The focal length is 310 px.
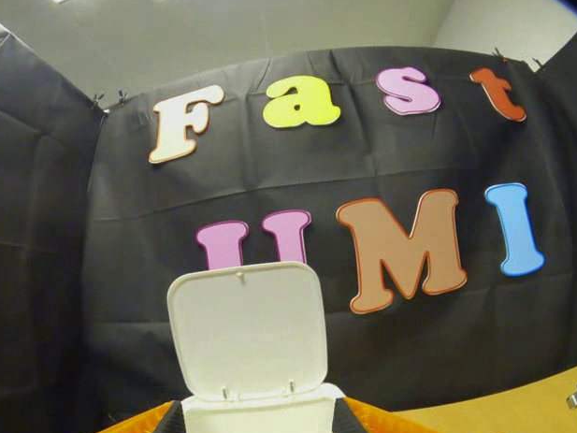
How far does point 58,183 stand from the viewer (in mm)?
658

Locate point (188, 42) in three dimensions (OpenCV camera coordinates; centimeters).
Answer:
(-47.5, -106.9, 124.1)

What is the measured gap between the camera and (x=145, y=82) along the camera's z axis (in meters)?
1.145

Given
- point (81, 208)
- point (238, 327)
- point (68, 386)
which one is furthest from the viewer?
point (81, 208)

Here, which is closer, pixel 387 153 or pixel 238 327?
pixel 238 327

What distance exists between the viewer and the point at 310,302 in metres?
0.324

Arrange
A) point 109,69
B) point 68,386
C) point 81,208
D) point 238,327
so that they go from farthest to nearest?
1. point 109,69
2. point 81,208
3. point 68,386
4. point 238,327

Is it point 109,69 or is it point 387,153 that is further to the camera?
point 109,69

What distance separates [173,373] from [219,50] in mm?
1526

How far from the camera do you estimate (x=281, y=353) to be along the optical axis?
0.313 m

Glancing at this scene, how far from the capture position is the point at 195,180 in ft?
2.575

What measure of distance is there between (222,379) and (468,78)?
1.125 metres

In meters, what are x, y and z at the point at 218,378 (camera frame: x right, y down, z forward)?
(-0.083, 0.221, 0.301)

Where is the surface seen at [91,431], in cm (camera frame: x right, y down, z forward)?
(-57.9, 70.3, 49.8)

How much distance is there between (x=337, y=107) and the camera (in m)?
0.790

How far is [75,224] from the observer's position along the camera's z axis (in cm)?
71.9

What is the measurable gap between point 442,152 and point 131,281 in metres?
0.945

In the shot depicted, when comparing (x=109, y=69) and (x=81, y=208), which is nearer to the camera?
(x=81, y=208)

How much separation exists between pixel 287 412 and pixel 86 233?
0.836m

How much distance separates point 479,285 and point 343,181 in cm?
46.0

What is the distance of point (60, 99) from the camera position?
656 mm

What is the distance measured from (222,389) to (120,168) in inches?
32.34

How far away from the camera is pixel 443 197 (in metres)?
0.680
